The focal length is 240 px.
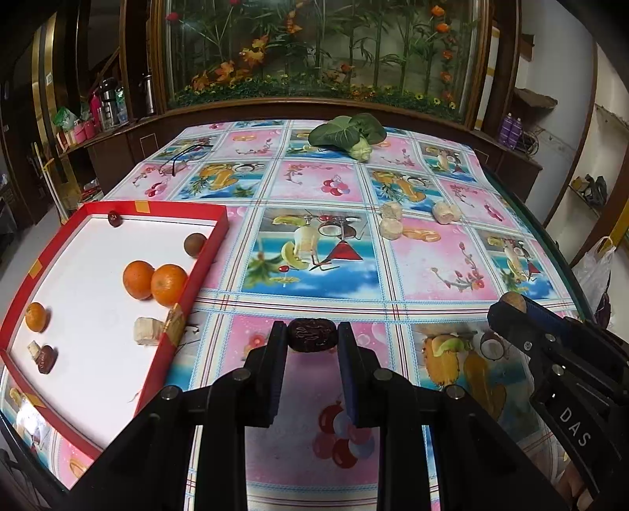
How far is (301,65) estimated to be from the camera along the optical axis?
0.944 m

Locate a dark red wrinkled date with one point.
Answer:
(313, 334)

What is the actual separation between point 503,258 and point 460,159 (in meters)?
0.332

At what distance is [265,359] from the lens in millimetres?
85

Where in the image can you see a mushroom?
[44, 358]

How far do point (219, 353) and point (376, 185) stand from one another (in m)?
0.308

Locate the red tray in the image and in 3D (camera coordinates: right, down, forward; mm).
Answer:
(189, 289), at (-97, 19, 174)

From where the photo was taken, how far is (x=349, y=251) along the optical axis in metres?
0.242

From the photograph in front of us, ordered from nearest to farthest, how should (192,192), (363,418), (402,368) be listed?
(363,418)
(402,368)
(192,192)

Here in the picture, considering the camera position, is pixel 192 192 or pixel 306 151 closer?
pixel 192 192

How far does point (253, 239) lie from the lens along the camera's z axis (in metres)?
0.247

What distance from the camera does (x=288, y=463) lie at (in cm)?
11.2

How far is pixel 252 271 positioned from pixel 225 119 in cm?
121.3

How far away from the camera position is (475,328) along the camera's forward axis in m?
0.182

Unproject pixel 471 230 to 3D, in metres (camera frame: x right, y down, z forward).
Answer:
(0.223, -0.049, 0.284)

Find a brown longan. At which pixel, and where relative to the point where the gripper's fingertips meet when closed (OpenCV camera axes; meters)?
(195,244), offset (-0.110, -0.055, 0.080)

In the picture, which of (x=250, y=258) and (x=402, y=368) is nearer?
(x=402, y=368)

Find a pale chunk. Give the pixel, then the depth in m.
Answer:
[148,331], 0.140 m

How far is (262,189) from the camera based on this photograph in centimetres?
31.9

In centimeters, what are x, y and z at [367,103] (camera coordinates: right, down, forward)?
(29.0, -84.1, 102.8)

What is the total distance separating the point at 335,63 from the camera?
3.053 feet

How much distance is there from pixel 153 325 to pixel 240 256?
110 mm
